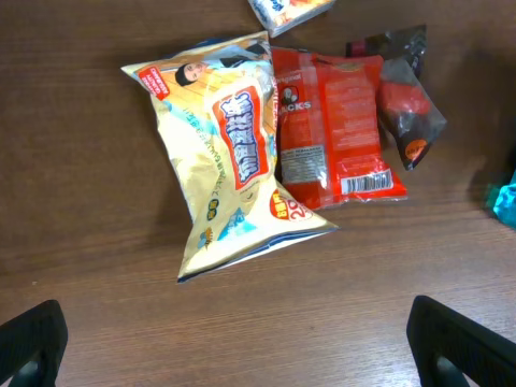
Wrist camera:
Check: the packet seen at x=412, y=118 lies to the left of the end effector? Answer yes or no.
No.
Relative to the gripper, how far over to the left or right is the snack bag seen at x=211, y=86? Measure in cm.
left: 2.3
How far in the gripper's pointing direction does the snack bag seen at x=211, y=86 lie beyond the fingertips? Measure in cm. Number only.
22.4
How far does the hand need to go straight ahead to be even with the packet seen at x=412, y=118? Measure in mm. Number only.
257
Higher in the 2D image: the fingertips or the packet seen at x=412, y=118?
The packet seen at x=412, y=118.
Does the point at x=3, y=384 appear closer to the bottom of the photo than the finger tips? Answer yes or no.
Yes.
